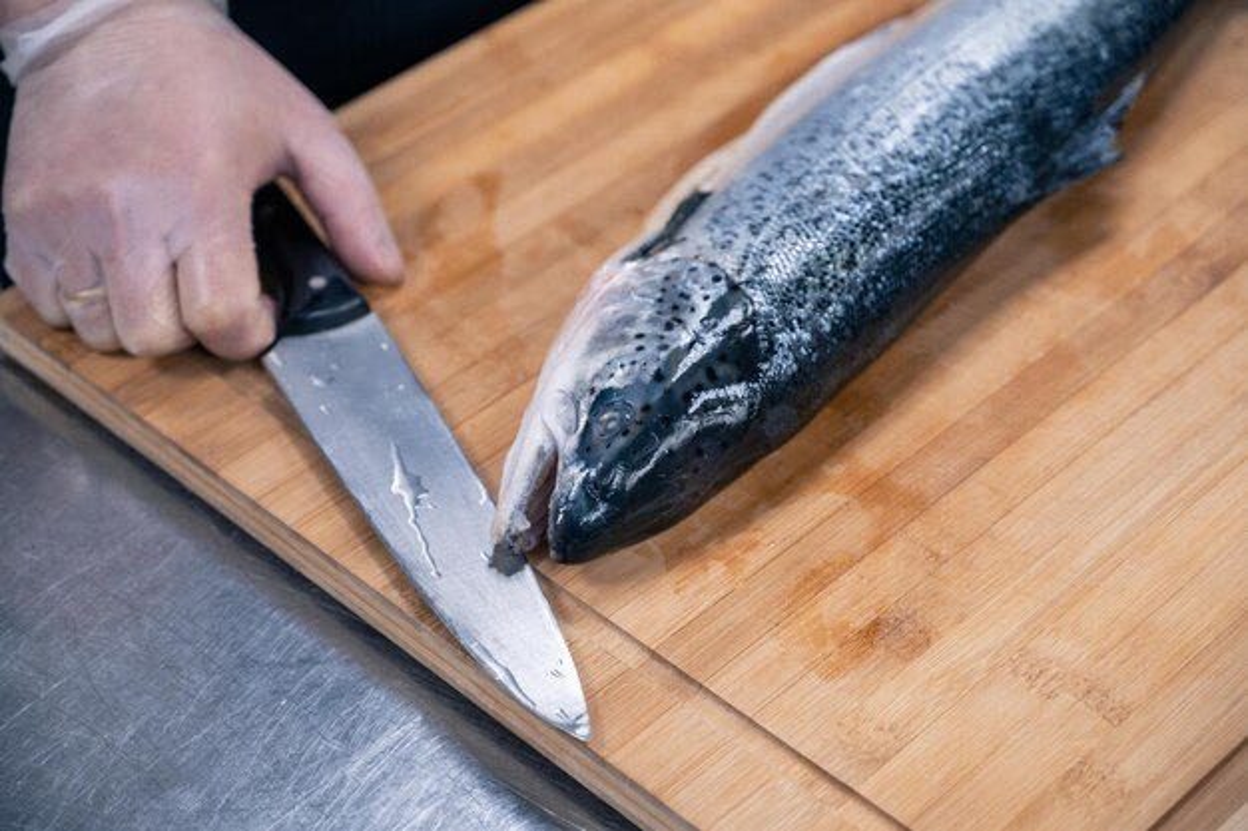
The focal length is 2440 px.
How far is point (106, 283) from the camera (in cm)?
107.3
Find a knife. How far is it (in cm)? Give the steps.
Pixel: (407, 465)
Edges: (256, 198), (583, 740)
Size in pixels = √((583 - 256)² + (740 - 198)²) = 633 px
Real size ≈ 26.0 cm
Depth = focal length × real size / size in pixels = 2440 × 26.0 / 633 = 100.2 cm
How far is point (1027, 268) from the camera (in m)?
1.098
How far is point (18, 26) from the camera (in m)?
1.136
